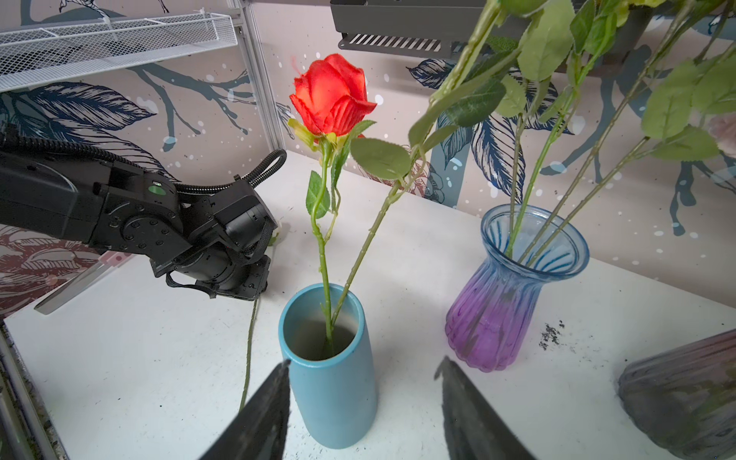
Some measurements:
**In image pixels, stepping by dx = x of the red rose at pixel [331, 102] minus x of the vase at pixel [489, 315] moves you which way, left or right?**
left

**If the image were wrongly displayed as its mirror image, which way would one look from the vase to find the red rose at pixel [331, 102], right or left?**
right

**Sorting items by how far they are from the camera, farthest first, does the red rose at pixel [331, 102] come after the vase?**
yes

**If the camera focused exactly on the red rose at pixel [331, 102], would the vase be blurred because it lies in front of the focus or behind the focus?**
behind the focus

**Tearing strips off a print of this image starting at its bottom, which of the vase or the red rose at pixel [331, 102] is torn away first?**
the vase

